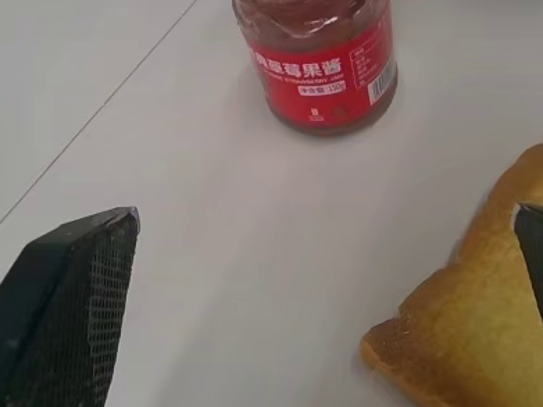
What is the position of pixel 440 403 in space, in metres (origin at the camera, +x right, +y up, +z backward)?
(0.046, -0.054, -0.149)

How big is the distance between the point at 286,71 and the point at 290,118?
0.030m

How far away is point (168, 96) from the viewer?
26.6 centimetres

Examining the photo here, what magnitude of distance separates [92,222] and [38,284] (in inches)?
0.86

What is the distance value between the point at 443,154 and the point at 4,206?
0.641 feet

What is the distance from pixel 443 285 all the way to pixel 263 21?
0.337ft

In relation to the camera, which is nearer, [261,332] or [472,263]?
[472,263]

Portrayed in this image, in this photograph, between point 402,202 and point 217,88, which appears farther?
point 217,88

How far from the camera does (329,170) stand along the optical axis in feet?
0.723

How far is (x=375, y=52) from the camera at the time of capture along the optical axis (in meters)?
0.194

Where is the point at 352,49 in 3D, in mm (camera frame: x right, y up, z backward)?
(28, 53, -186)

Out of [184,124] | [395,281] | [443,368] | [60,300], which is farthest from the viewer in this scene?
[184,124]

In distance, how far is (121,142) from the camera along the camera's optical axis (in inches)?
10.13

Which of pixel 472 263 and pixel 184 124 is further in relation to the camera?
pixel 184 124

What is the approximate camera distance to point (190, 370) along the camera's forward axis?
19.2 cm

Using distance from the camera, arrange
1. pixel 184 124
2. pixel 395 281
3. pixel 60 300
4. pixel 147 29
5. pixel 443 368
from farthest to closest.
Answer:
pixel 147 29 → pixel 184 124 → pixel 395 281 → pixel 443 368 → pixel 60 300

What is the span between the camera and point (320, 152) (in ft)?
0.742

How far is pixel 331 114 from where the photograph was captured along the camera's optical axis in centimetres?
21.1

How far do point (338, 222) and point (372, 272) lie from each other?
0.024m

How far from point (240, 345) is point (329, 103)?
9.3cm

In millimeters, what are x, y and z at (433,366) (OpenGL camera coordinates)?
(45, -45, -152)

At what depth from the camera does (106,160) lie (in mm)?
254

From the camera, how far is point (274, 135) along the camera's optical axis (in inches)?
9.32
